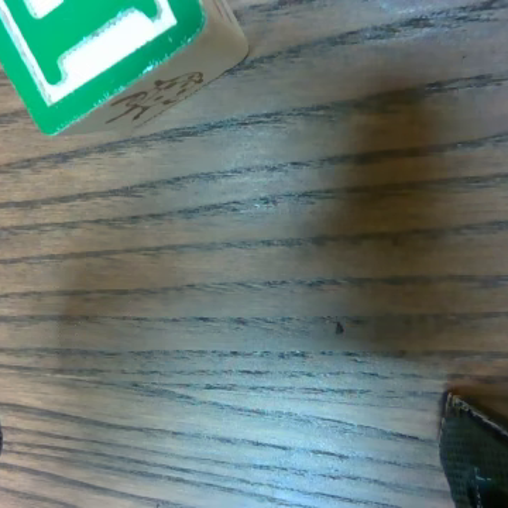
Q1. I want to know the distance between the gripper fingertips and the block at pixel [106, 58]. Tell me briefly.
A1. About 7.1 cm straight-line.

